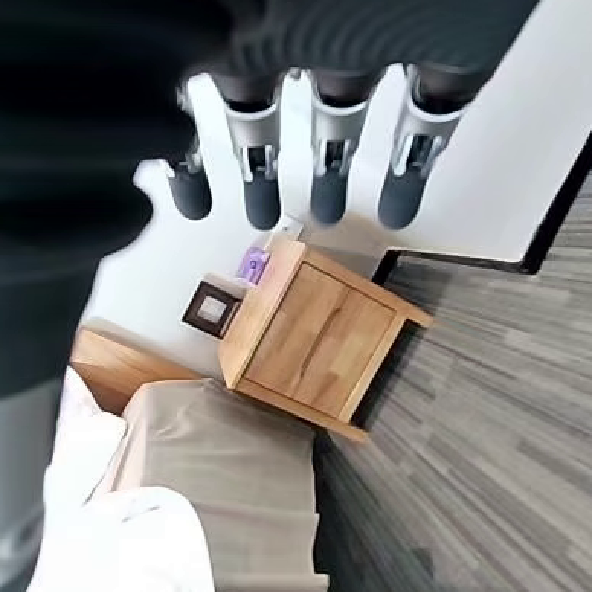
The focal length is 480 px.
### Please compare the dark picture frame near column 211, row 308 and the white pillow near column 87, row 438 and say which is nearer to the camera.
the white pillow

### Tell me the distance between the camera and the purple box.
1388 millimeters

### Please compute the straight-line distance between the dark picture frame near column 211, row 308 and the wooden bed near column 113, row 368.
329 millimeters

